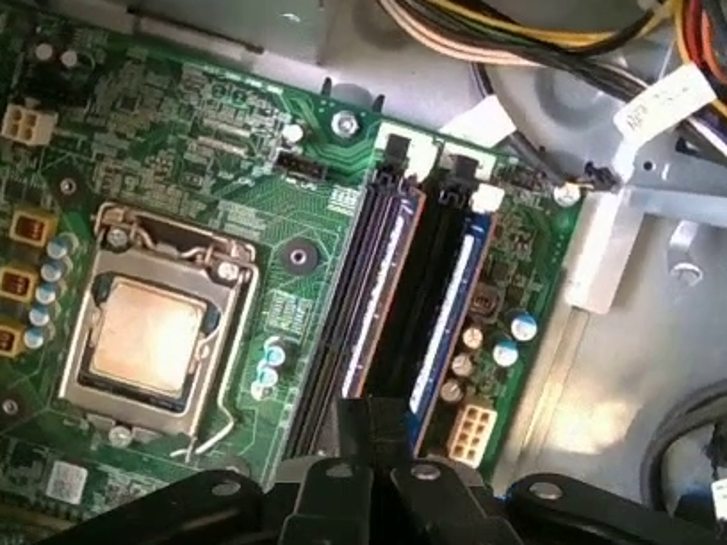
Q1. Knock the processor socket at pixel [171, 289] into the white connector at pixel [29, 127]: which way does the white connector go on camera, right or left?
A1. Left

Q2. If this photo were flipped left-to-right, would the processor socket appear to the right or left of the white connector?
A2. Left

